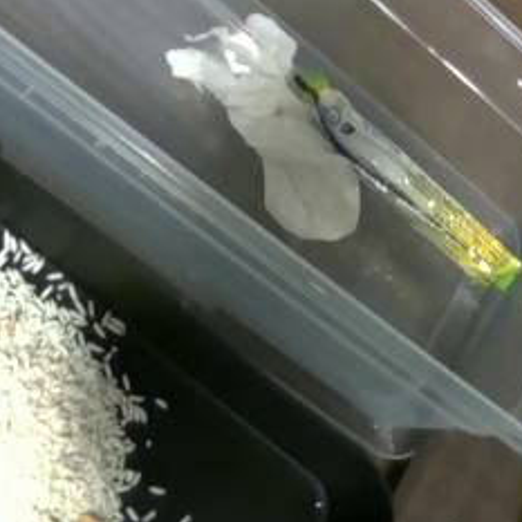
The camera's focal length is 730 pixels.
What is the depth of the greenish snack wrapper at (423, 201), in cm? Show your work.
Physical size ≈ 12.9 cm
Edges: (296, 82), (512, 284)
Apparent size = √((512 - 296)² + (284 - 82)²) = 296 px
Depth = focal length × physical size / apparent size = 730 × 12.9 / 296 = 31.8 cm
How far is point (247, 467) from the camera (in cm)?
30.0
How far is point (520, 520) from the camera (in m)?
0.343
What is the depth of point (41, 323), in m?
0.280
